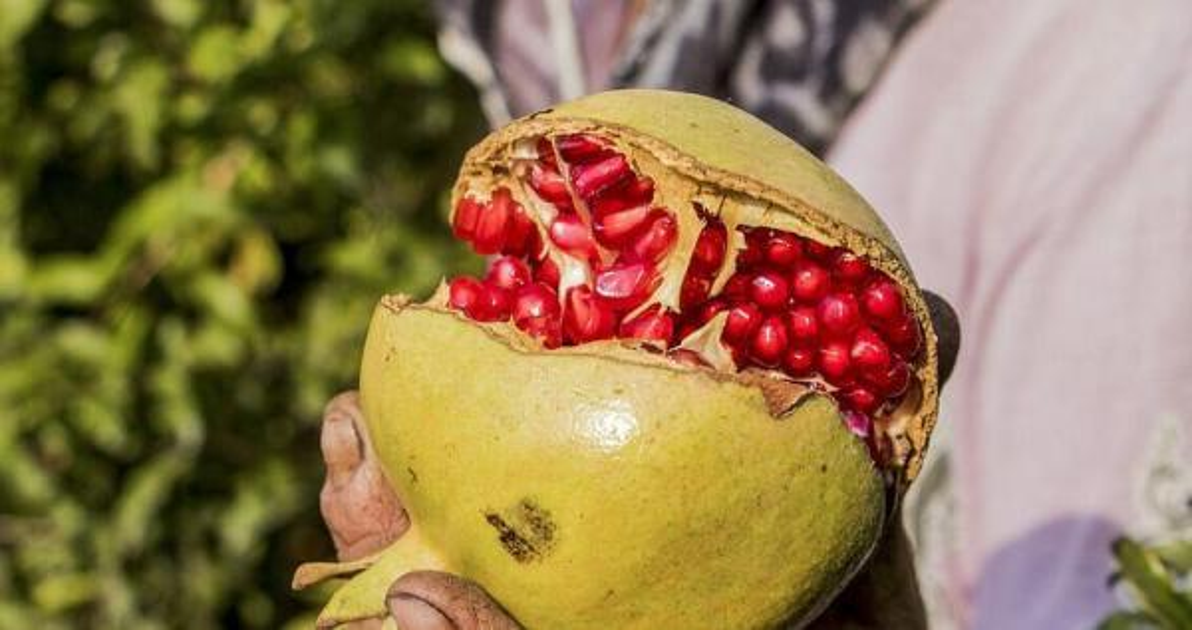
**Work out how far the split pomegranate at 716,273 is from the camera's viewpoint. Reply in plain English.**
About 17.2 inches.

